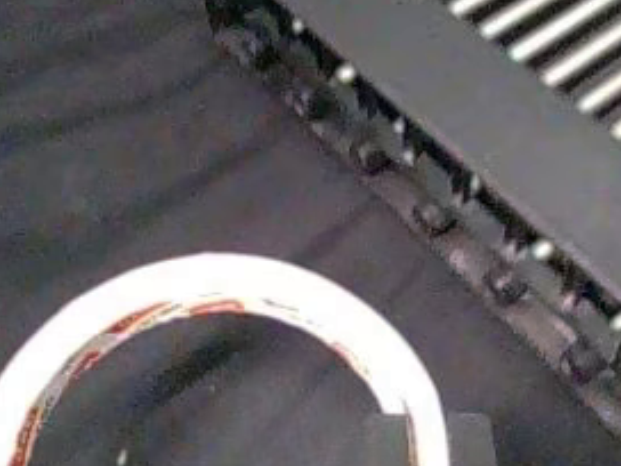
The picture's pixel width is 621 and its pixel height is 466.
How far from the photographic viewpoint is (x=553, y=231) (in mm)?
178

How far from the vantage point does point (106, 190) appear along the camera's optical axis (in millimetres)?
311

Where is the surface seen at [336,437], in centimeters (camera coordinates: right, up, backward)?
(0.8, -5.5, -25.1)

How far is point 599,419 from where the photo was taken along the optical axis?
24.2 centimetres

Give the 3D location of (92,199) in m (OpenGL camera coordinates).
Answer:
(-0.072, 0.012, -0.308)

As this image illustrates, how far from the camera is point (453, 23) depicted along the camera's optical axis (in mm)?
215

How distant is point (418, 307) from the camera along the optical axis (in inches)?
10.69

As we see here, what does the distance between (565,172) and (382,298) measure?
100 millimetres

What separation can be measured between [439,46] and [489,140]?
32 millimetres

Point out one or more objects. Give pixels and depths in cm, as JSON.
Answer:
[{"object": "white tape", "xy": [128, 407], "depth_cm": 26.3}]

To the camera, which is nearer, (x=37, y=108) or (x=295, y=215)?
(x=295, y=215)

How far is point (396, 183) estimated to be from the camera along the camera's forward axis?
11.48 inches

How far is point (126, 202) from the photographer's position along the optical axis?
30.6cm

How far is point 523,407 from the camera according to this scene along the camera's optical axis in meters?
0.25

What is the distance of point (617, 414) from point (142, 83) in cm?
20.5

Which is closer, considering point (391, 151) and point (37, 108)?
point (391, 151)

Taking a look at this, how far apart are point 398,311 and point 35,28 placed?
0.639 ft

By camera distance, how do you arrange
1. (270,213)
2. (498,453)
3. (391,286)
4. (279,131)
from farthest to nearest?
(279,131) → (270,213) → (391,286) → (498,453)
